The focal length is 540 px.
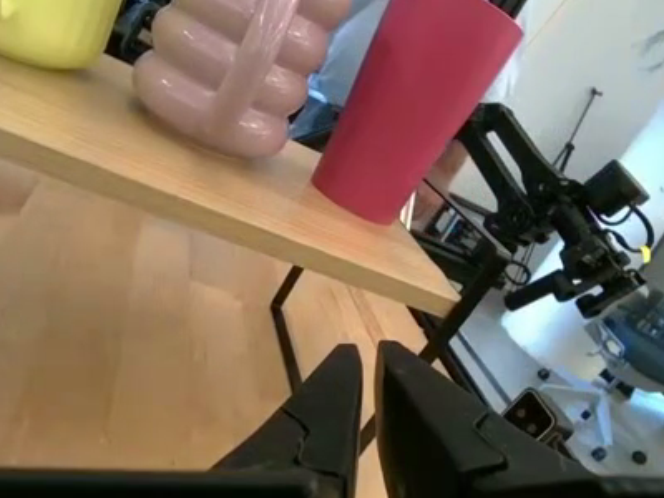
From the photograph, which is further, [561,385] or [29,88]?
[561,385]

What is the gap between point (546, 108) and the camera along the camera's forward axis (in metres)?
3.198

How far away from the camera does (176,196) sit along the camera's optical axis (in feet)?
0.668

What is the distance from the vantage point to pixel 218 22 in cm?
24.6

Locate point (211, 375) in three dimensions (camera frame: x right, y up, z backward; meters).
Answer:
(-0.081, -0.086, -0.356)

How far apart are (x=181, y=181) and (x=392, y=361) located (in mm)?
155

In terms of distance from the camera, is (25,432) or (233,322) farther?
(233,322)

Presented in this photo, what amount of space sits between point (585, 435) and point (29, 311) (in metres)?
3.061

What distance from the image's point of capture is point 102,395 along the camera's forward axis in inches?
11.44

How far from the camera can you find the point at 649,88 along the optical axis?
10.227 feet

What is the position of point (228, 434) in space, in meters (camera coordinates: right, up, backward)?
(-0.063, -0.112, -0.318)

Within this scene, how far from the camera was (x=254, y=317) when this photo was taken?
45.0 centimetres

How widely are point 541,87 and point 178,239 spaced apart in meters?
3.118

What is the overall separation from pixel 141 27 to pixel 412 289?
40.2 cm

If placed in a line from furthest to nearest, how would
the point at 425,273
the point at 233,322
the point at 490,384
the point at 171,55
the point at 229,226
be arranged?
the point at 490,384
the point at 233,322
the point at 425,273
the point at 171,55
the point at 229,226

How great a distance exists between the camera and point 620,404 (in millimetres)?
3402

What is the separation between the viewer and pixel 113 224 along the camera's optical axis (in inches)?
18.09
